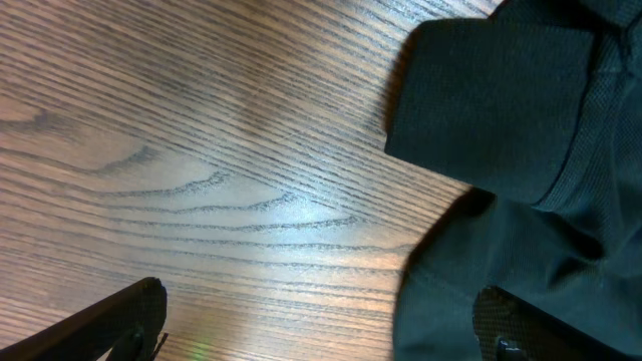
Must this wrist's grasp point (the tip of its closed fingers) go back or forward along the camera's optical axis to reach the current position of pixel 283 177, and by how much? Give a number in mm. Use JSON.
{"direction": "forward", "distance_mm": 46}

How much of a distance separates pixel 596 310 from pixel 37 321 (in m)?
0.30

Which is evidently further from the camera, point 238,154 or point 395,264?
point 395,264

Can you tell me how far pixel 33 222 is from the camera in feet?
0.50

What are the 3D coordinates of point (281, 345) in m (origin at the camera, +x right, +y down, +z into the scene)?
(-0.026, 0.102, 0.201)

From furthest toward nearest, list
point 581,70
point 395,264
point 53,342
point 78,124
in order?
point 395,264 → point 78,124 → point 581,70 → point 53,342

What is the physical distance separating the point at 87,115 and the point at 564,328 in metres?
0.16

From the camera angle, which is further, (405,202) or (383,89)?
(405,202)

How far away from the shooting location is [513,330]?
77 millimetres

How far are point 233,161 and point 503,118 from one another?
10.6 centimetres

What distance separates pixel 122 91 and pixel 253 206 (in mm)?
68

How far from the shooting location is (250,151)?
13.5 centimetres

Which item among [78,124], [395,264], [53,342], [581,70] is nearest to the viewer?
[53,342]

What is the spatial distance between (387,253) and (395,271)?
14 mm

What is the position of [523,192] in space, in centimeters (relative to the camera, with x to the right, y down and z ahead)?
(7.7, 0.4, 12.4)

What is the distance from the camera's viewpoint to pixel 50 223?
152 millimetres

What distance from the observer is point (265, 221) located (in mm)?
153

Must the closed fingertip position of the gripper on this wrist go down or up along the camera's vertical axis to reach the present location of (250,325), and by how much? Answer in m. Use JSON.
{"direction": "down", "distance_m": 0.051}

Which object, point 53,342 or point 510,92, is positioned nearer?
point 53,342

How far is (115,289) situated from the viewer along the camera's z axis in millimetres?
175

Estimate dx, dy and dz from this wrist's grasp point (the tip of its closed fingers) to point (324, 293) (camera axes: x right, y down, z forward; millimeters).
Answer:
(2, 28, 83)

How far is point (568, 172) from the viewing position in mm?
117

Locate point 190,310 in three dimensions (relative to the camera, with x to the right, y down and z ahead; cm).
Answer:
(-7.5, 7.3, 18.4)

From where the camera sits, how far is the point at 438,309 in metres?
0.18

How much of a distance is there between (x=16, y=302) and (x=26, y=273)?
2.7 cm

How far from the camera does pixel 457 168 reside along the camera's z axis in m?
0.13

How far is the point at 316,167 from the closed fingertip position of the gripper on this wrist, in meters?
0.06
